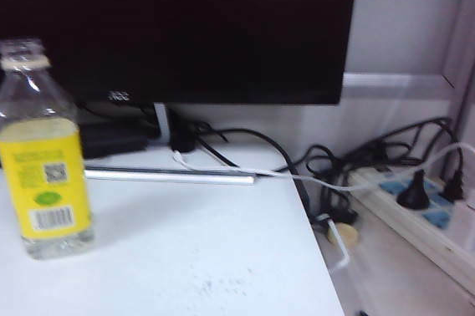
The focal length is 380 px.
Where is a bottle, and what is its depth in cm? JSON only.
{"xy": [38, 155], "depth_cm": 28.2}
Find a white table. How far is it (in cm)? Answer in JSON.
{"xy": [216, 272], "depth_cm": 30.8}
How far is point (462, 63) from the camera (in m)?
0.539
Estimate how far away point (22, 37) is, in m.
0.451
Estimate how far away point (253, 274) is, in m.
0.307
